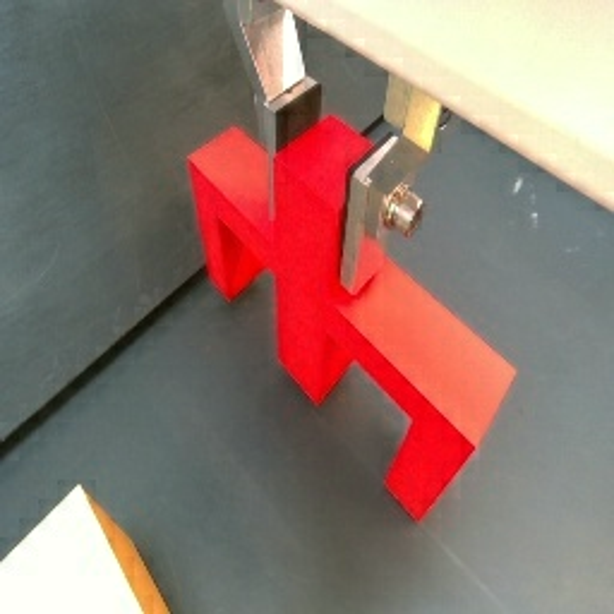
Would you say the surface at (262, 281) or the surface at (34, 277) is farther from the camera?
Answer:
The surface at (262, 281)
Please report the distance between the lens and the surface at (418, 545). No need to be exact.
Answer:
About 17 cm
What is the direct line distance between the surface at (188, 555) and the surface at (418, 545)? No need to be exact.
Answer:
About 10 cm
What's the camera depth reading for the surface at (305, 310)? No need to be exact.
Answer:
About 17 cm
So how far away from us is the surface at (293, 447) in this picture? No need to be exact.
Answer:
About 19 cm
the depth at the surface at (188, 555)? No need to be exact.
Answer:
About 17 cm
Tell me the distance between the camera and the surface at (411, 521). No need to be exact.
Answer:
About 17 cm
